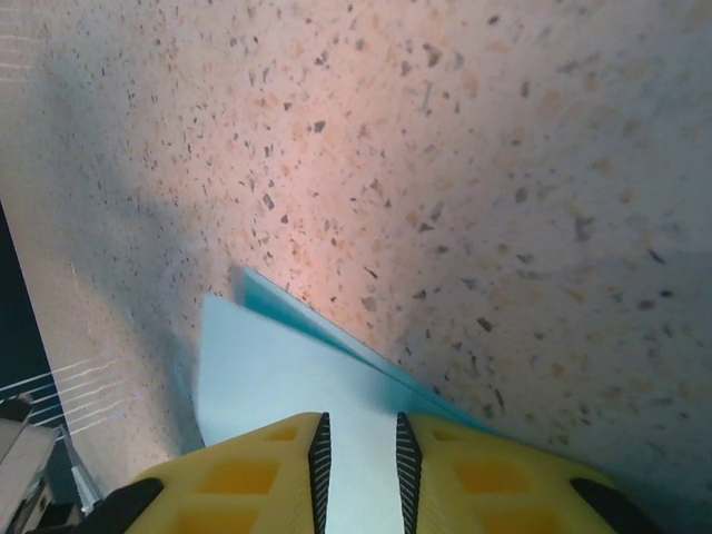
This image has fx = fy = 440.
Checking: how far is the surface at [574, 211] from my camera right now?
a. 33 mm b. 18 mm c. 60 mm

c

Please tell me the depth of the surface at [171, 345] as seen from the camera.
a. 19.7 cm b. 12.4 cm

a

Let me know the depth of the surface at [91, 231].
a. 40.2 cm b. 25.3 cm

b

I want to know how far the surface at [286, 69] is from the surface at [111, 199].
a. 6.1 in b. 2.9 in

a

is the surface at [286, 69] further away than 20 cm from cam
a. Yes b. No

b

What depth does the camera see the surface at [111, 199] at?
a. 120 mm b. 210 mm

b

